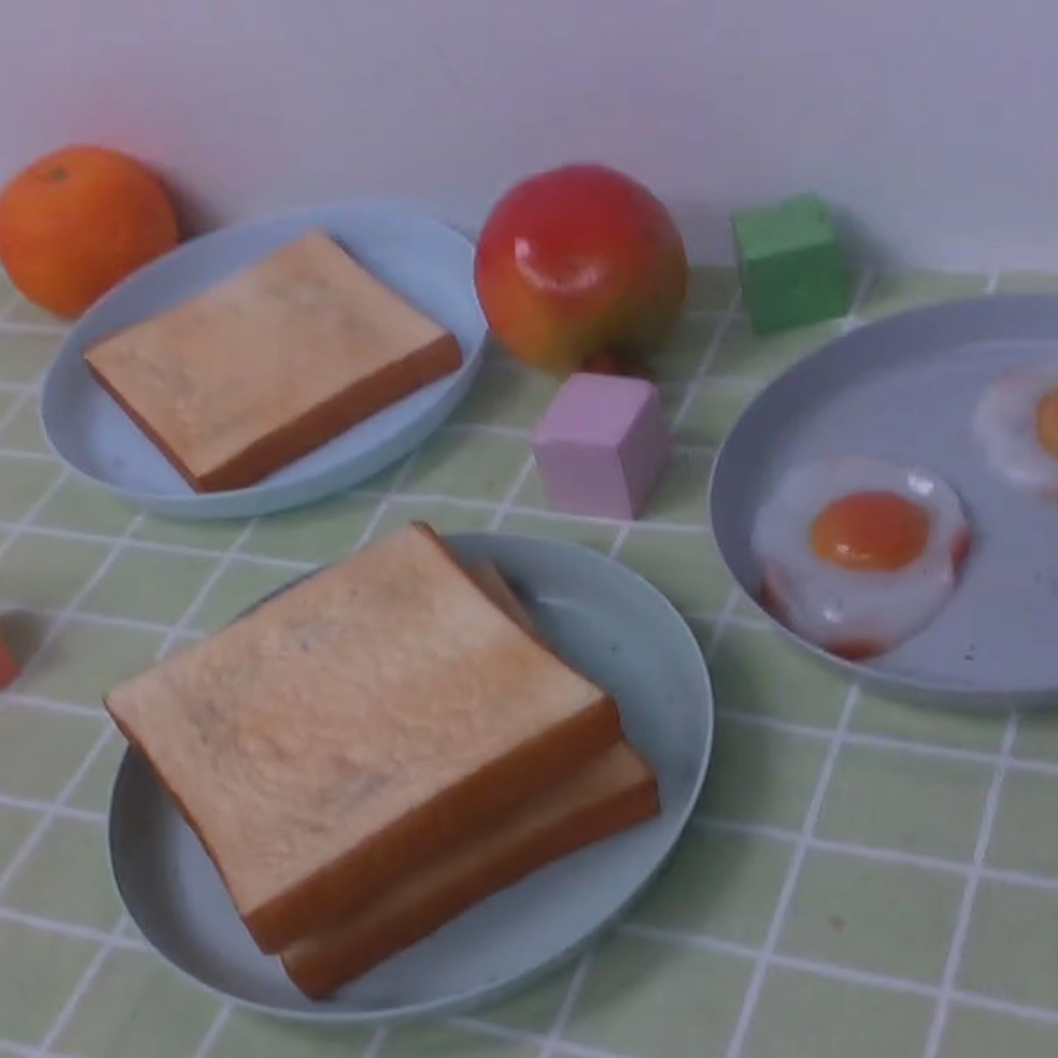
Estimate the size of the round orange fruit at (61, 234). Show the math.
Physical size: about 7.6 cm
Edge pixels: (7, 273), (150, 171)
Size in pixels = sqrt((150 - 7)^2 + (273 - 171)^2) = 176 px
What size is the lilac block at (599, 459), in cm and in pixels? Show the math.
Physical size: about 4.8 cm
Edge pixels: (591, 515), (611, 377)
Size in pixels = sqrt((611 - 591)^2 + (515 - 377)^2) = 139 px
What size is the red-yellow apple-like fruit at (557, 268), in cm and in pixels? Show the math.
Physical size: about 7.6 cm
Edge pixels: (476, 268), (687, 268)
Size in pixels = 687 - 476 = 211 px
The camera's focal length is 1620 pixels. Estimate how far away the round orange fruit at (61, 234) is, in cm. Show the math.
Depth = focal length * physical size / size in pixels = 1620 * 7.6 / 176 = 70.0 cm
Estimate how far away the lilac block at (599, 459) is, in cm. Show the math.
Depth = focal length * physical size / size in pixels = 1620 * 4.8 / 139 = 55.9 cm
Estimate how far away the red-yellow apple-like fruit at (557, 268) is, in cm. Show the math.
Depth = focal length * physical size / size in pixels = 1620 * 7.6 / 211 = 58.4 cm
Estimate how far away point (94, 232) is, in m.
0.693
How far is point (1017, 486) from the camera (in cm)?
53.1
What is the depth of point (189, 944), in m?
0.471
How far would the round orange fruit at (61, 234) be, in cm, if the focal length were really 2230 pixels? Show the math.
Depth = focal length * physical size / size in pixels = 2230 * 7.6 / 176 = 96.3 cm
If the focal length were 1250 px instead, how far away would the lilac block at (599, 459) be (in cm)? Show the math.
Depth = focal length * physical size / size in pixels = 1250 * 4.8 / 139 = 43.2 cm
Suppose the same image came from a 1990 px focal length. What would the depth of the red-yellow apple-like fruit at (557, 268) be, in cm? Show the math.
Depth = focal length * physical size / size in pixels = 1990 * 7.6 / 211 = 71.7 cm
